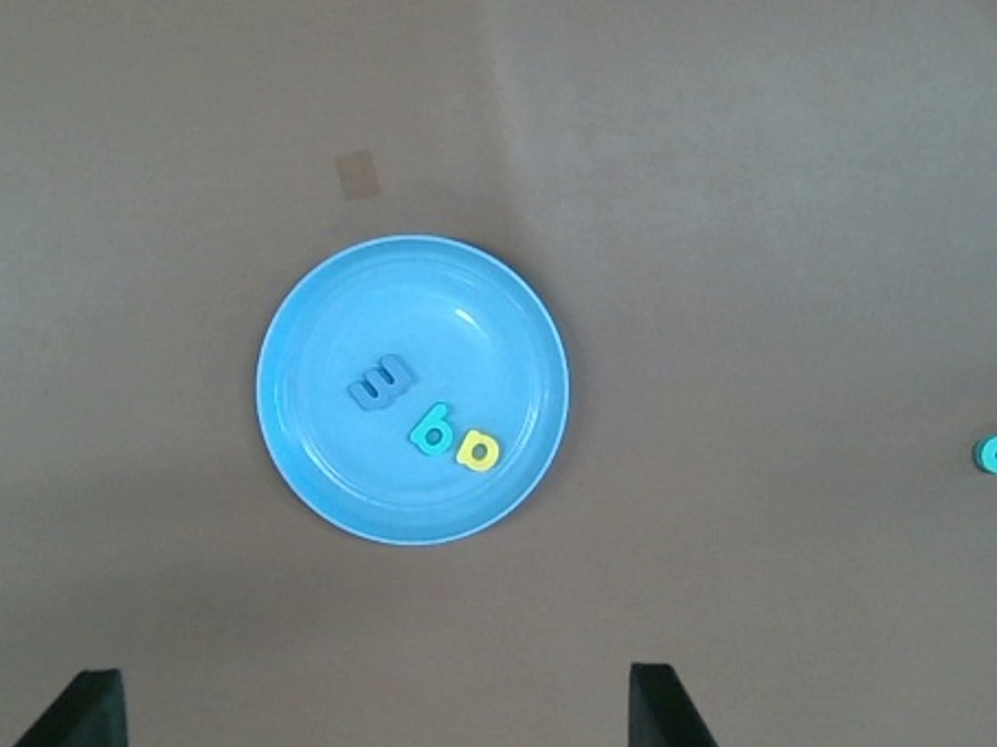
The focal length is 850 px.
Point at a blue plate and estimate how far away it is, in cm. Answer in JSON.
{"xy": [411, 368], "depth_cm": 56.0}
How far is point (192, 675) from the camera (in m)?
0.582
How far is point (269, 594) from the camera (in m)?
0.577
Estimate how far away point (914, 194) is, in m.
0.551
